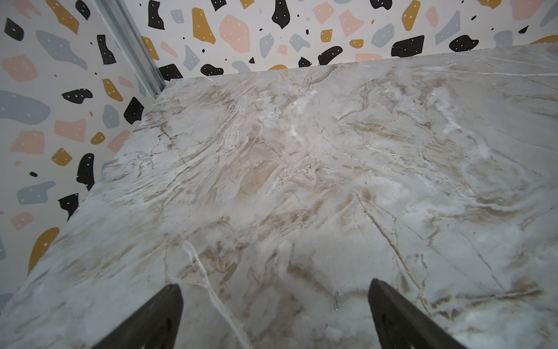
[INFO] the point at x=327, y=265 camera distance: 6.5 in
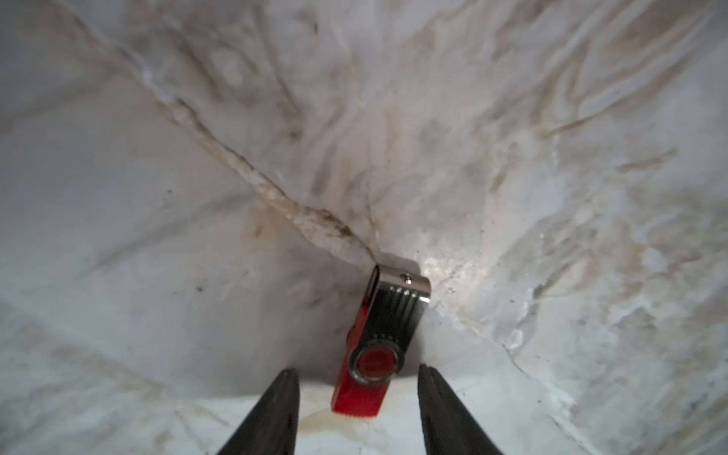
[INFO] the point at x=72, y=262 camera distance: 3.0 in
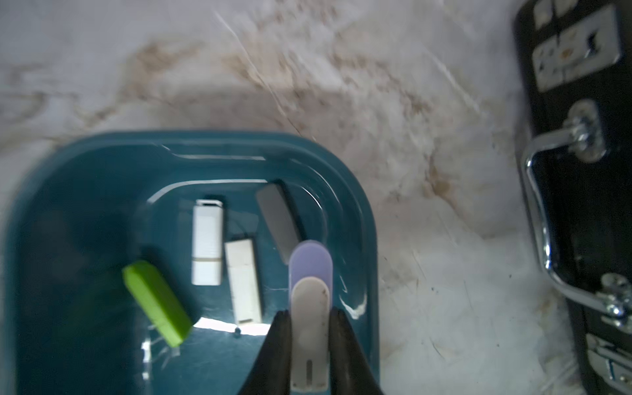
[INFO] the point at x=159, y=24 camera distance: 6.2 in
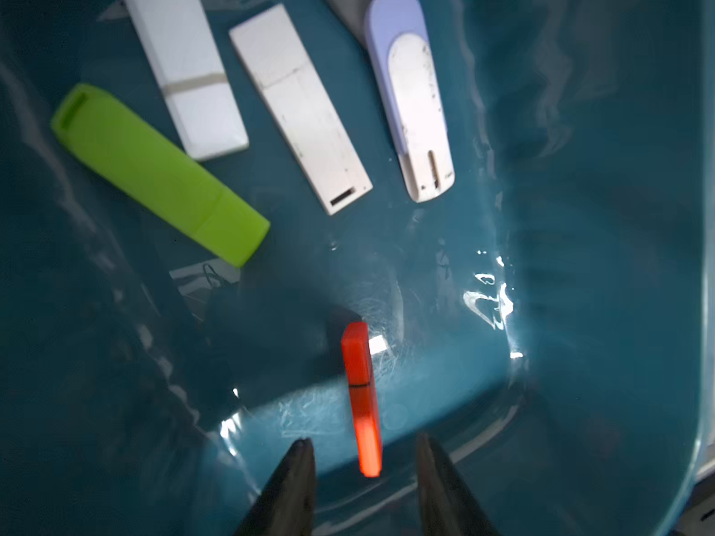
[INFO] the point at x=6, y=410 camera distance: 2.5 in
